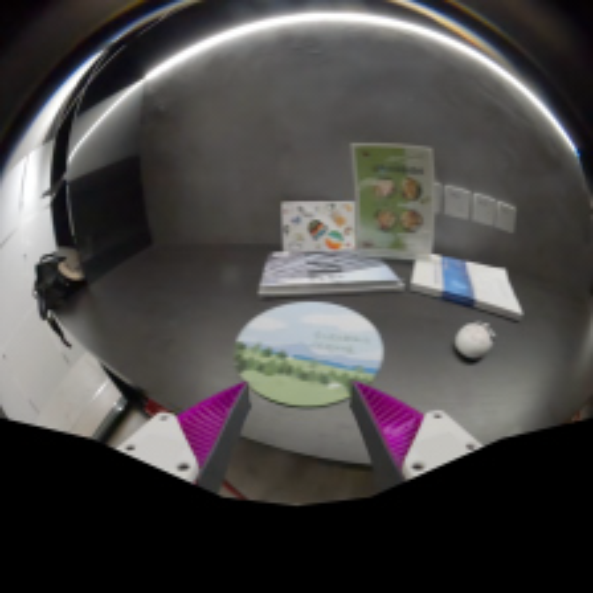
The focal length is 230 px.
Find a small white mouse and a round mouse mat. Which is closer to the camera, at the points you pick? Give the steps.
Small white mouse: at (475, 340), depth ≈ 26.6 cm
Round mouse mat: at (311, 353), depth ≈ 32.1 cm
Depths: 26.6 < 32.1
Closer: small white mouse
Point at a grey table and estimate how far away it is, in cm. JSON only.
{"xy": [160, 305], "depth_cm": 46.0}
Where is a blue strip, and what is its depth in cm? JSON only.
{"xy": [467, 281], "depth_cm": 44.0}
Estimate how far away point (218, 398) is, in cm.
12.9
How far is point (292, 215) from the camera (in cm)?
64.9
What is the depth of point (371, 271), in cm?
52.2
